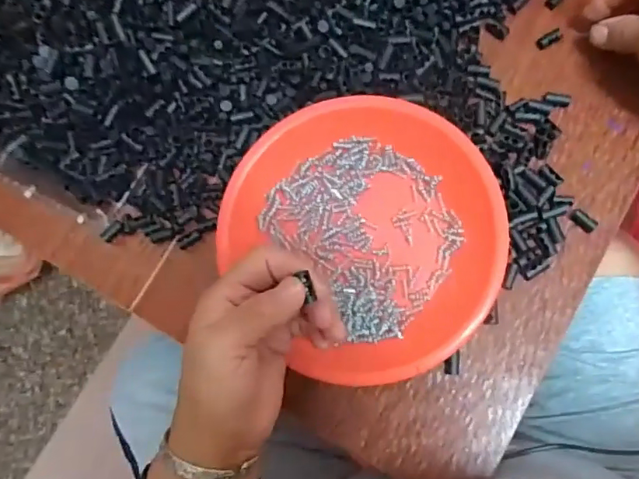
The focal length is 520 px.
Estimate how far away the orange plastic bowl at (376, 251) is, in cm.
36.4
